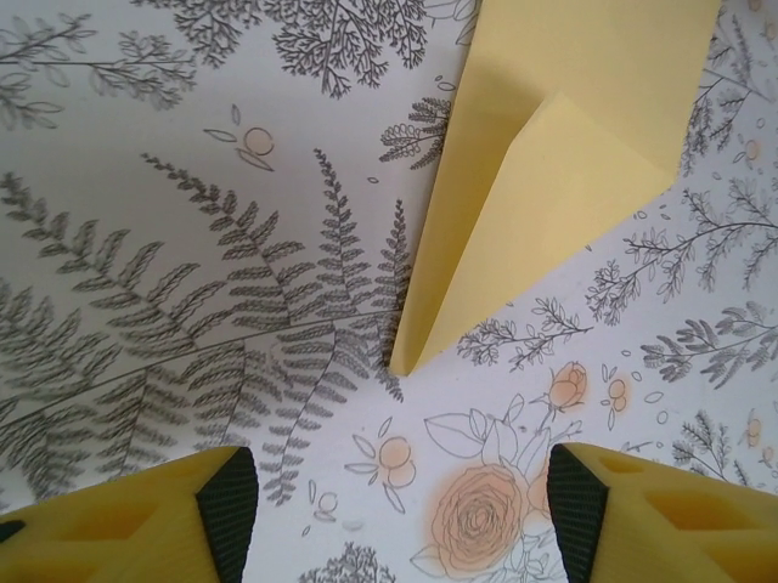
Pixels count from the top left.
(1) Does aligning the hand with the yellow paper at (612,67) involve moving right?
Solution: yes
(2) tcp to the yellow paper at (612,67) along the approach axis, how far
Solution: 0.12 m
